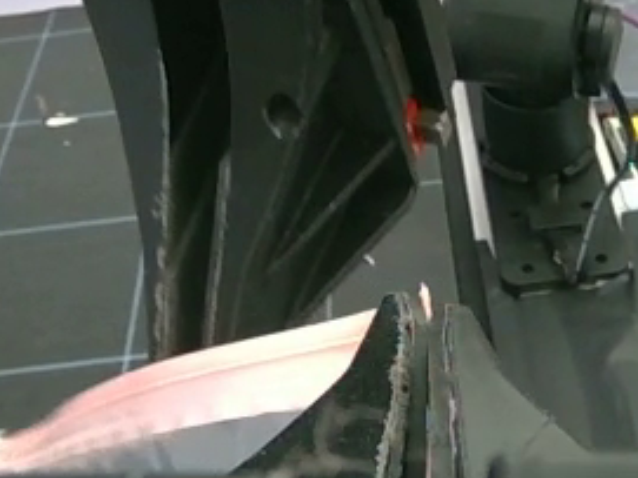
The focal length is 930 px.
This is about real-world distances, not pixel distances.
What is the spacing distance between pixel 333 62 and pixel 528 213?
0.332 meters

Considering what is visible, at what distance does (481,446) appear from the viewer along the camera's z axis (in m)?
0.085

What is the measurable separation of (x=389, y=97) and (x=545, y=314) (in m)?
0.289

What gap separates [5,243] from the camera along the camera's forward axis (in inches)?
22.88

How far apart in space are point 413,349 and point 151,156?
0.110 meters

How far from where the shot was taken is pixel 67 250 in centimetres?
56.9

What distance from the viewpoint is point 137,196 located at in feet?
0.719

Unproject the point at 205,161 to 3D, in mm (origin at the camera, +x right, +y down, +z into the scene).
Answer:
(-25, -18, 219)

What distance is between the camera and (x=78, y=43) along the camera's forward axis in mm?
715

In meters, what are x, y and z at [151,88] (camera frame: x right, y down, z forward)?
(-0.035, -0.033, 0.206)

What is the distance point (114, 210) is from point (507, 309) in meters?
0.251

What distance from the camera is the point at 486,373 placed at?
0.108 meters

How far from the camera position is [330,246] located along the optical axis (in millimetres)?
237

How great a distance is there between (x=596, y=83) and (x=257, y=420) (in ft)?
1.079

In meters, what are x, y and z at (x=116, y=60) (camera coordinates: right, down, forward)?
(-0.043, -0.039, 0.207)

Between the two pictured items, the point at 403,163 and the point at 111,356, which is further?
the point at 111,356

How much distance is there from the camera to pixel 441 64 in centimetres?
22.3

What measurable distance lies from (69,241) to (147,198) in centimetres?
37.2

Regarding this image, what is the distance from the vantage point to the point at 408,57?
0.718ft
